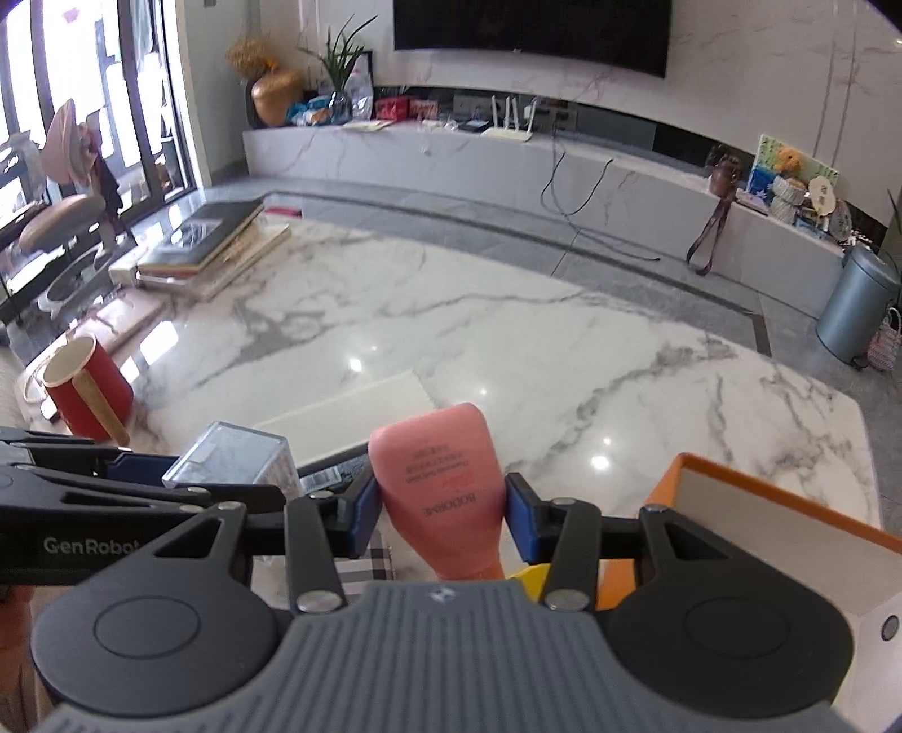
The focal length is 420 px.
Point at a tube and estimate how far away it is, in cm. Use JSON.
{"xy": [445, 490], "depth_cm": 12.5}
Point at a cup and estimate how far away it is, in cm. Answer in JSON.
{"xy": [84, 389], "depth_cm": 28.2}
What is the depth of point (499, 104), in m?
1.564
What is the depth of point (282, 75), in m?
1.780
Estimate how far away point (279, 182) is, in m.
2.064
